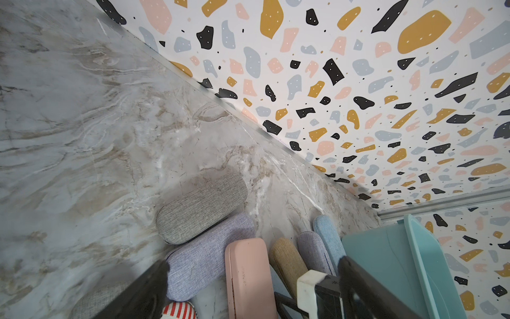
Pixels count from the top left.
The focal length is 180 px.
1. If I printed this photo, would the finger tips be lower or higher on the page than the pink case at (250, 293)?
higher
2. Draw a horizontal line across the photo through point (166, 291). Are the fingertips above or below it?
above
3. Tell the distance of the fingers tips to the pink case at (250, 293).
18.2 cm
